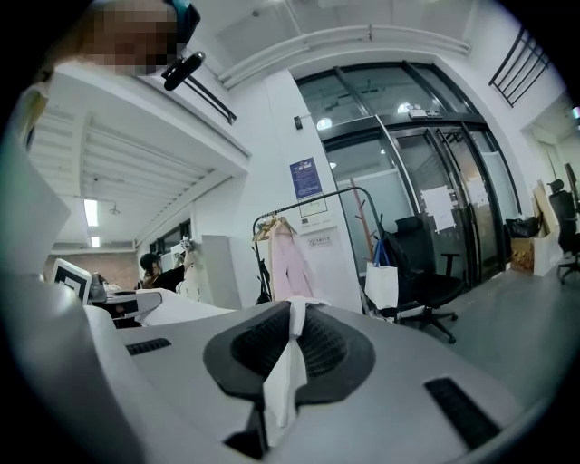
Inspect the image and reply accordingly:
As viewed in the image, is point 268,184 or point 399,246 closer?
point 399,246

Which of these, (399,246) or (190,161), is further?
(190,161)

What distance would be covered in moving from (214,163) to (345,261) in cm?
189.3

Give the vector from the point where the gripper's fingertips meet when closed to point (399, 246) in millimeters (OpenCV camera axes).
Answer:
(699, 22, 671)

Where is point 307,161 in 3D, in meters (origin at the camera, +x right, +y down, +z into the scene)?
(0.157, -0.861, 1.503)

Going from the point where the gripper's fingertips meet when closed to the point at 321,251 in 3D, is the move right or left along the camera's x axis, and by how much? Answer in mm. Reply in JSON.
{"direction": "right", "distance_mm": 300}

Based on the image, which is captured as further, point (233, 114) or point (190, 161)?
point (233, 114)

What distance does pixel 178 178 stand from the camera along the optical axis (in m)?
1.751

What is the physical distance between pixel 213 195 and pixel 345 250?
2.135m

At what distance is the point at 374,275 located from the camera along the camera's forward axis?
2.852 feet

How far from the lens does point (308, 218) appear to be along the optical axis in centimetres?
148.5

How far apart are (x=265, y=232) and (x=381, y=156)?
6.346ft

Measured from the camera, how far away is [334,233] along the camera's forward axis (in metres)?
1.424

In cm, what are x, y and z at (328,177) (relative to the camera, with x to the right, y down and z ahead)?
(37.6, -63.5, 142.5)

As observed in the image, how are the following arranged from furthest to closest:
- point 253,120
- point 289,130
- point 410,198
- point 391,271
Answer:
point 253,120 → point 289,130 → point 410,198 → point 391,271

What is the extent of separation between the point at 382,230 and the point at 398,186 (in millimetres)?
1134

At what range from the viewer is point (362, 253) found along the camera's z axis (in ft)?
5.369

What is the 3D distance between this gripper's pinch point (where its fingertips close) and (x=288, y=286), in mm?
860

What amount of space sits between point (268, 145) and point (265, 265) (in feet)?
5.256

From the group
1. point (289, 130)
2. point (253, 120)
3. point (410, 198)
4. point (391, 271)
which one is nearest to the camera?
point (391, 271)

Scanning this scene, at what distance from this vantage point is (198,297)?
146.4 cm

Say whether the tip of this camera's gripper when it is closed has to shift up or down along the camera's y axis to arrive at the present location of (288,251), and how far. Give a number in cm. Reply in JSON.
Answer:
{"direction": "down", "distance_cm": 8.2}

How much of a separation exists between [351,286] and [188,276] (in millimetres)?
2016

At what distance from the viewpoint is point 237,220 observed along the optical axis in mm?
1824

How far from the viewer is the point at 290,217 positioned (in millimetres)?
1556

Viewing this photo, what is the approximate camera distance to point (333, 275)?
141.4 centimetres

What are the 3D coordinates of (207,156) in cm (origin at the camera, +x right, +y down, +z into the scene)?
(-96.7, -87.7, 126.4)
